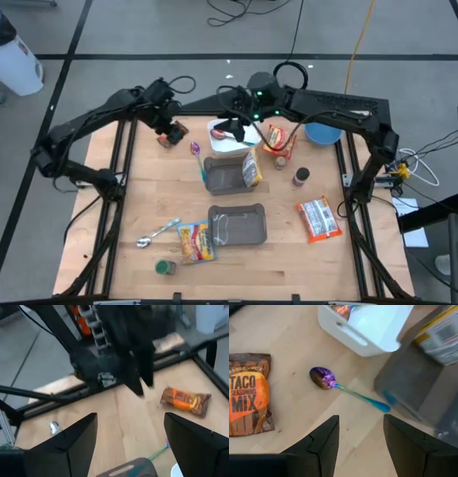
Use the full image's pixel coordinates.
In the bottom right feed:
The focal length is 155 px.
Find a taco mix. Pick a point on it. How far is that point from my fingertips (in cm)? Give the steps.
Where the fingertips would meet: pixel (360, 419), depth: about 11.0 cm
Taco mix: pixel (245, 393), depth: about 22.0 cm
Ahead = object depth - fingertip depth = 22.0 - 11.0 = 11.0 cm
Right of the fingertips: about -15.5 cm
Down from the fingertips: about -1.8 cm
Distance = sqrt(ahead^2 + right^2 + down^2) = sqrt(11.0^2 + (-15.5)^2 + (-1.8)^2) = 19.1 cm
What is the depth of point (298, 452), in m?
0.057
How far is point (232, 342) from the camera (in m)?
0.234
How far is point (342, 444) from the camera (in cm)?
28.6
